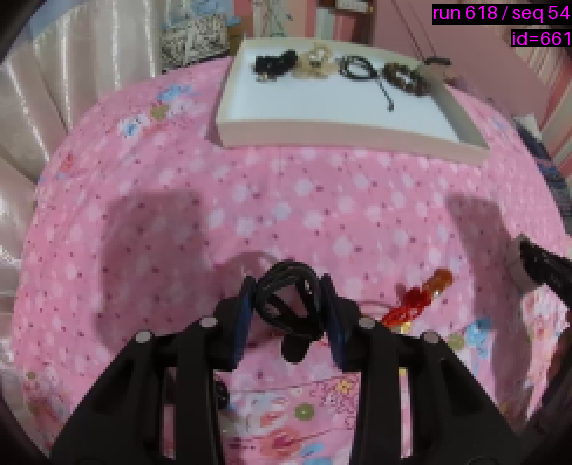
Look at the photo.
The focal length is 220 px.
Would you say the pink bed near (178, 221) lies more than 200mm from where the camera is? Nope
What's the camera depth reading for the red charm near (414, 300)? Around 139mm
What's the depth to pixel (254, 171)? Around 185mm
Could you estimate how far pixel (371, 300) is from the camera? Around 142mm
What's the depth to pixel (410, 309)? Around 137mm
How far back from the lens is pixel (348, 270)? Around 151mm
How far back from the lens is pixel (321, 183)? Around 181mm
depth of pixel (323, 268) Around 152mm
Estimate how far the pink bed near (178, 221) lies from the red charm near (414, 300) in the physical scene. Around 193mm
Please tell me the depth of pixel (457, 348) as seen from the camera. Around 121mm
